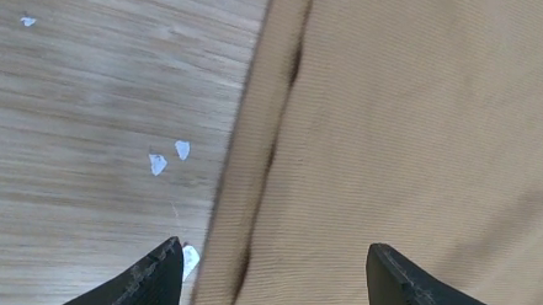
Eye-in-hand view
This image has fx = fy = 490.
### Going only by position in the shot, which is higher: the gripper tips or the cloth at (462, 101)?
the cloth at (462, 101)

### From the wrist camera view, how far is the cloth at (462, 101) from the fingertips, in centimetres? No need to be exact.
approx. 13 cm

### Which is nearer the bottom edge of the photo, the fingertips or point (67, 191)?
the fingertips

